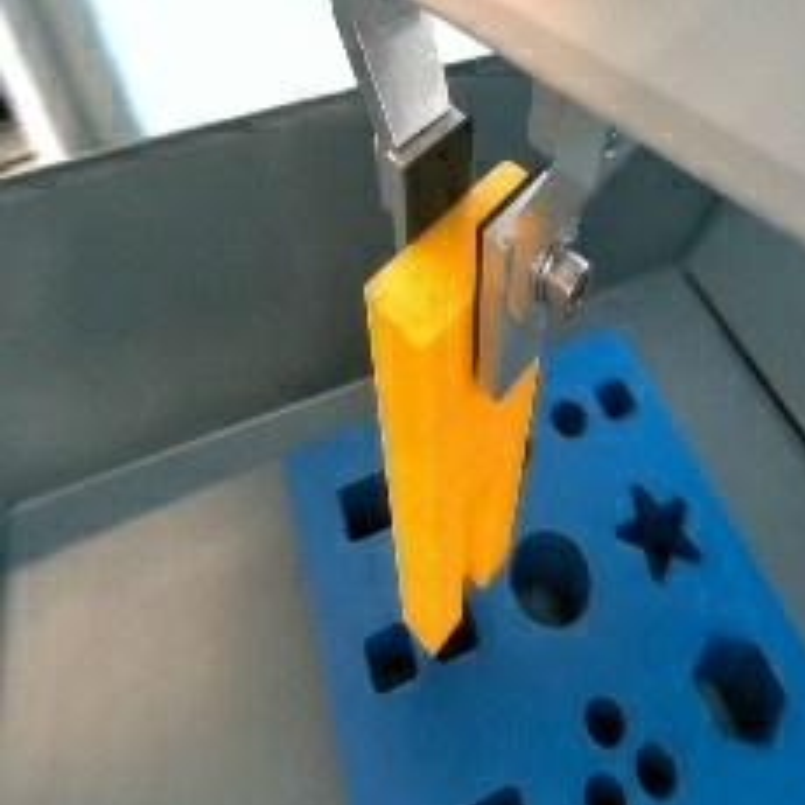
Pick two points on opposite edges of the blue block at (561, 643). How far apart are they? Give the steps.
True span ~ 22.6 cm
Edges: (337, 732), (758, 567)
Apparent span = sqrt((758 - 337)**2 + (732 - 567)**2) = 452 px
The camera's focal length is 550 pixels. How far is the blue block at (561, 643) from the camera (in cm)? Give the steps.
Depth = focal length * true span / apparent span = 550 * 22.6 / 452 = 27.5 cm
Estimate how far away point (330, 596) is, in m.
0.282
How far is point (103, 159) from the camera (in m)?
0.296
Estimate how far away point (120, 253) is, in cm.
31.4
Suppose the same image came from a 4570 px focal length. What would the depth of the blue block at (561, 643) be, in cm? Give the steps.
Depth = focal length * true span / apparent span = 4570 * 22.6 / 452 = 228.5 cm
